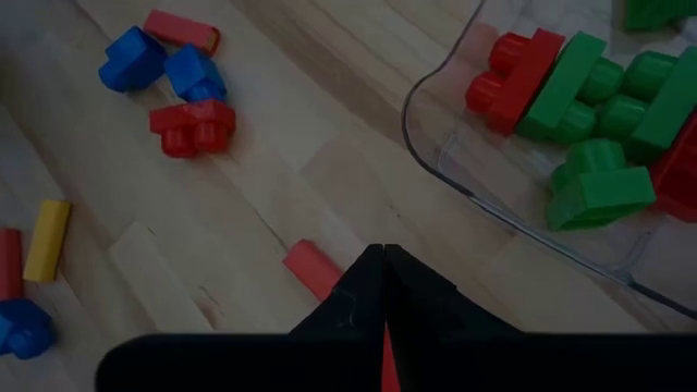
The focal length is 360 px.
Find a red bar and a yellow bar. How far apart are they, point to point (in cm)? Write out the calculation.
Red bar: at (11, 235), depth: about 34.7 cm
Yellow bar: at (49, 229), depth: about 33.0 cm
Offset in the image plane: about 5.3 cm
Depth offset = 34.7 - 33.0 = 1.7 cm
Total distance = sqrt(offset in the image plane^2 + depth offset^2) = sqrt(5.3^2 + 1.7^2) = 5.6 cm
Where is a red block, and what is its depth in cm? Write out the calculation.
Pixel: (502, 90)
Opposite edges: (487, 116), (539, 28)
Span in the image = sqrt((539 - 487)^2 + (116 - 28)^2) = 102 px
Actual span: about 6.6 cm
Distance from the camera = focal length * actual span / span in the image = 360 * 6.6 / 102 = 23.3 cm
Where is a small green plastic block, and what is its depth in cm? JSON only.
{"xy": [584, 81], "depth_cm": 21.8}
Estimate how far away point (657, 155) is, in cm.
20.8
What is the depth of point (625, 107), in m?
0.213
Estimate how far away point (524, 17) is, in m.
0.267
